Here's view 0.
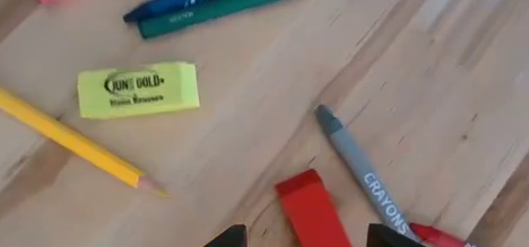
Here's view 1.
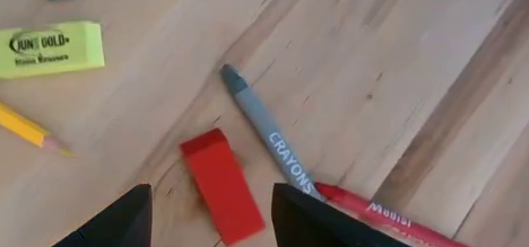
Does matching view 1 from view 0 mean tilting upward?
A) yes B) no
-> B
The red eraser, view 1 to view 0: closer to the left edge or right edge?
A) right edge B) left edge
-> A
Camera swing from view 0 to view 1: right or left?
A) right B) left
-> A
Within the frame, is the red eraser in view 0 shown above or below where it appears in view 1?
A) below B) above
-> A
